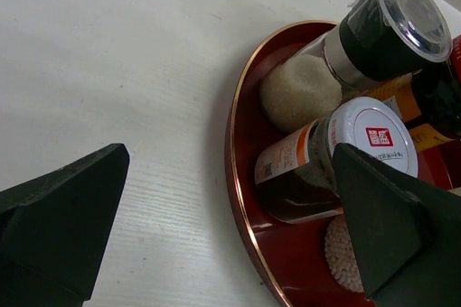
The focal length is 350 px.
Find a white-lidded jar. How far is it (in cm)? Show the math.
Position in the image: (296, 188)
Edge pixels: (258, 200), (405, 127)
Size in the image = sqrt((405 - 258)**2 + (200 - 127)**2) = 164 px
Real size ~ 10.8 cm
Distance from the camera = focal length * real size / size in the image = 350 * 10.8 / 164 = 23.0 cm
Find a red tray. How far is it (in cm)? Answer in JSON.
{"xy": [286, 252], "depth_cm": 25.1}
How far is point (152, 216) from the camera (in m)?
0.217
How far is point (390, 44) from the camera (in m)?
0.196
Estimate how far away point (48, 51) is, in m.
0.225
